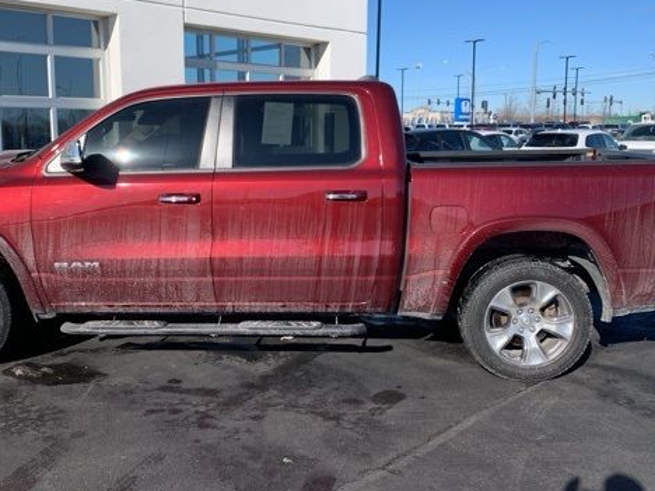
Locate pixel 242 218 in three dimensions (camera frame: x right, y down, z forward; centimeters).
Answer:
(-58, -18, 469)

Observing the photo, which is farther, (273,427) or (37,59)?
(37,59)

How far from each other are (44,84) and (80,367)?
222 inches

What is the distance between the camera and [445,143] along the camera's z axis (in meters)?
16.4

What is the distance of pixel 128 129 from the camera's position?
191 inches

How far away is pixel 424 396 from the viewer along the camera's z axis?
4.66 m

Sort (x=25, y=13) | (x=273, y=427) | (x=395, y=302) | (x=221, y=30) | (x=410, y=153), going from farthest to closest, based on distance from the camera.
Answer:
1. (x=221, y=30)
2. (x=25, y=13)
3. (x=410, y=153)
4. (x=395, y=302)
5. (x=273, y=427)

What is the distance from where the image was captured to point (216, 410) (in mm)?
4366

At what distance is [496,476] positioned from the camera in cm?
364

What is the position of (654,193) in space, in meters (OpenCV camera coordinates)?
(2.18, -0.35, 4.75)

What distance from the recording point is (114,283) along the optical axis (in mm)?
4787

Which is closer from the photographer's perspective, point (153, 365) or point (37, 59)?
point (153, 365)

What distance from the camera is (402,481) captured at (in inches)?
140

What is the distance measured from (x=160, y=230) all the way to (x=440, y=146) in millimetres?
12442

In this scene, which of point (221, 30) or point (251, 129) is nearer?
point (251, 129)

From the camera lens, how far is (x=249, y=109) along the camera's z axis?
4852mm

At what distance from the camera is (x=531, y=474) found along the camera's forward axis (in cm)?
366

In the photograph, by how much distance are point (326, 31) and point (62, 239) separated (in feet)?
28.4

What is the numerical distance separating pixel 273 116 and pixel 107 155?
1.20 meters

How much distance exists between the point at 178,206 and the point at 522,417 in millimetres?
2597

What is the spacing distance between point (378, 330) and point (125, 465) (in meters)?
2.89

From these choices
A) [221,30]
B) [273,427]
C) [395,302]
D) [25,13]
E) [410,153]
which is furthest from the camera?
[221,30]

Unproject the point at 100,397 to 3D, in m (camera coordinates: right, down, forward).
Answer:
(-1.51, 1.01, 4.54)
